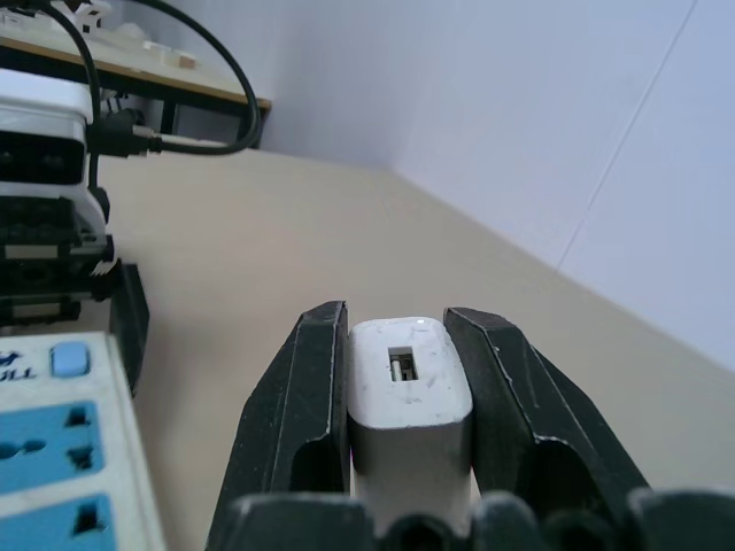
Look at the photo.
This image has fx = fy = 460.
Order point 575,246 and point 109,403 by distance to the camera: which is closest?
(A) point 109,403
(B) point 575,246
A
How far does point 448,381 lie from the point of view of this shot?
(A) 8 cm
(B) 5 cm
A
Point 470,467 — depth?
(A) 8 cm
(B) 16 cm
A
